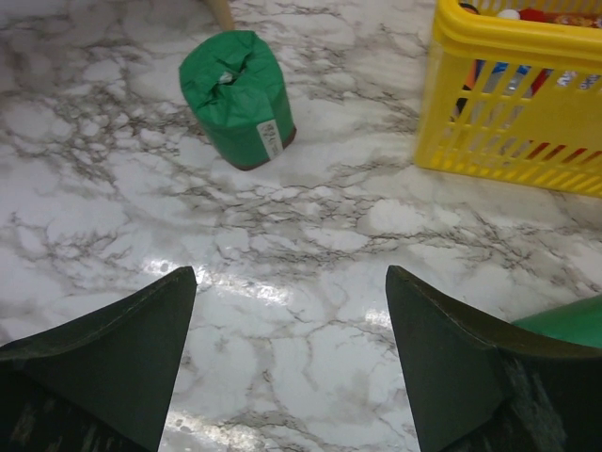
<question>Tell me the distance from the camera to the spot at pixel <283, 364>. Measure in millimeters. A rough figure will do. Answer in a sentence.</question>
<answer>The camera depth at the spot at pixel <283, 364> is 395 mm.</answer>
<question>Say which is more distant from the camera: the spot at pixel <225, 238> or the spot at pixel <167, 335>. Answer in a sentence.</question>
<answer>Out of the spot at pixel <225, 238> and the spot at pixel <167, 335>, the one further from the camera is the spot at pixel <225, 238>.</answer>
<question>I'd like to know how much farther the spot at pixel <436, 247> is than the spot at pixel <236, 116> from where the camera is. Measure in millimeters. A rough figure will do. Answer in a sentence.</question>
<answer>From the camera, the spot at pixel <436, 247> is more distant than the spot at pixel <236, 116> by 62 mm.</answer>
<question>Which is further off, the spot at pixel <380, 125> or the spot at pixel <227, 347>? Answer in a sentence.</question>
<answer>From the camera's viewpoint, the farther of the spot at pixel <380, 125> and the spot at pixel <227, 347> is the spot at pixel <380, 125>.</answer>
